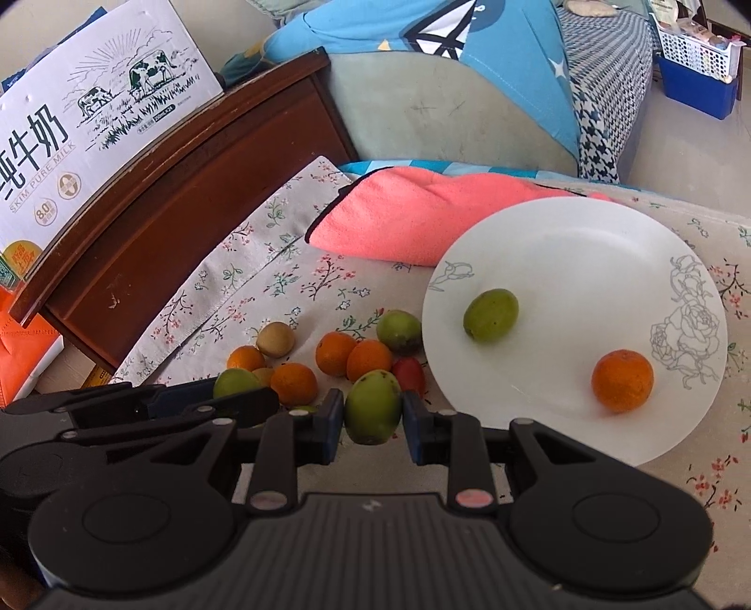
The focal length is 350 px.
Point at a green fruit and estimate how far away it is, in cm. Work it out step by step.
Position in the image: (491, 314)
Endpoints: (475, 298), (508, 331)
Size in pixels = √((508 - 475)² + (331 - 298)²) = 47 px
True size ≈ 2.7 cm
Depth = focal length × true size / size in pixels = 350 × 2.7 / 47 = 20.1 cm
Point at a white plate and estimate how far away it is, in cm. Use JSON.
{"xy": [598, 276], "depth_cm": 20.1}
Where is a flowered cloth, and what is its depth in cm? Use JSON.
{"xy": [262, 276], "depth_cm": 36.8}
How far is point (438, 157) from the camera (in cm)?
41.1
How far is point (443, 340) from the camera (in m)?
0.21
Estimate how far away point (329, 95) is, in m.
0.43
